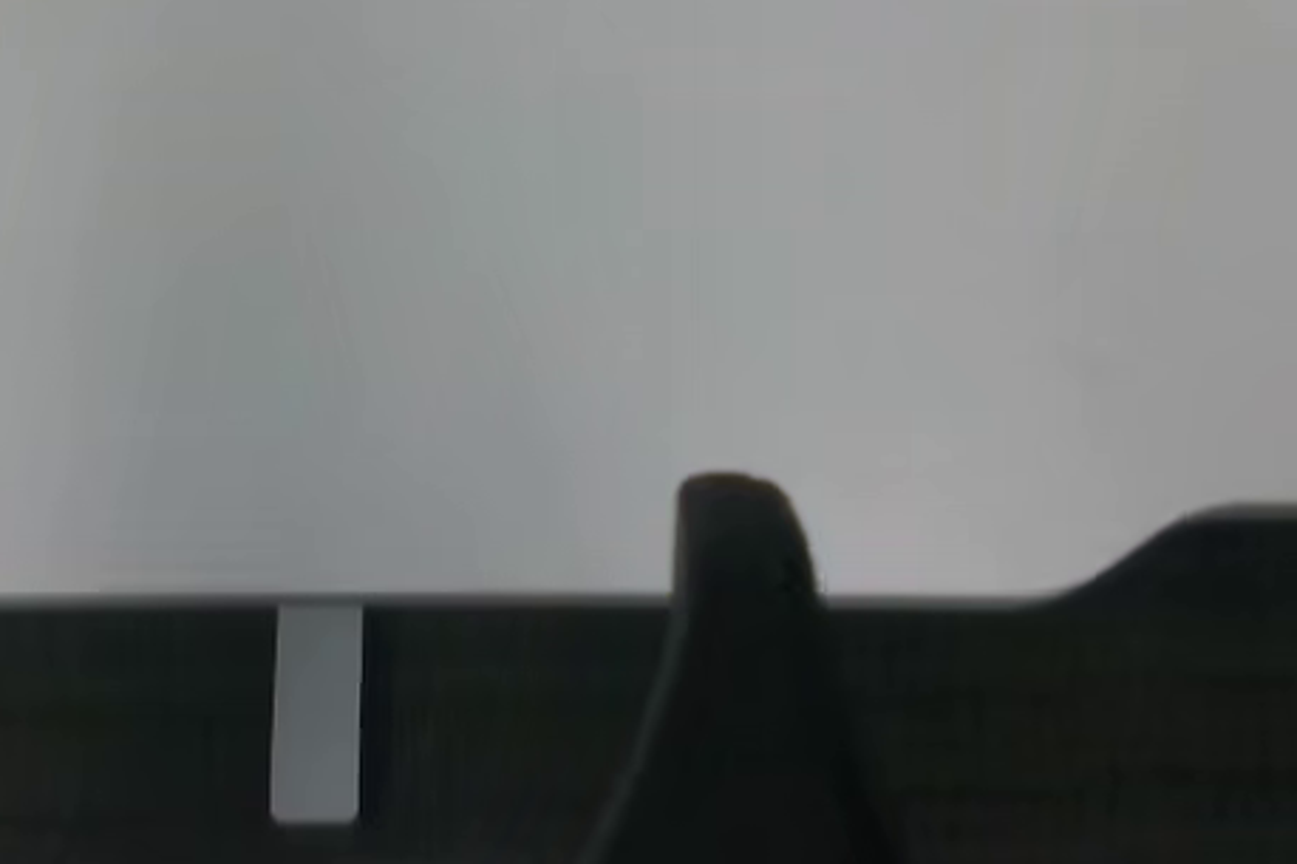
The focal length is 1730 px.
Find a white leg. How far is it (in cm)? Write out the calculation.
Pixel: (321, 635)
Endpoints: (276, 716), (358, 716)
Size in pixels = 358 - 276 = 82 px
Real size ≈ 5.9 cm
Distance from the camera = focal length × real size / size in pixels = 1730 × 5.9 / 82 = 124.5 cm
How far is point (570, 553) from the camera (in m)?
0.482
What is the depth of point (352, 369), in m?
0.504
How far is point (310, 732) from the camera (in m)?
1.246
